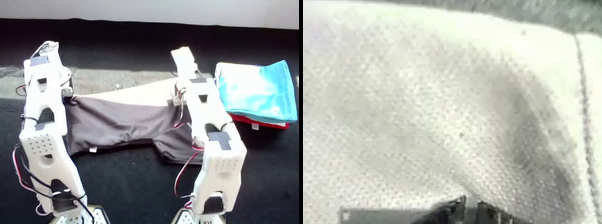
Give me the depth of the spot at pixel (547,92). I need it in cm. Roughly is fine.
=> 12 cm
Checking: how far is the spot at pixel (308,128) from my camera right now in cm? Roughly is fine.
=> 13 cm
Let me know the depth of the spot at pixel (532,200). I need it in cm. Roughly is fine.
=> 12 cm
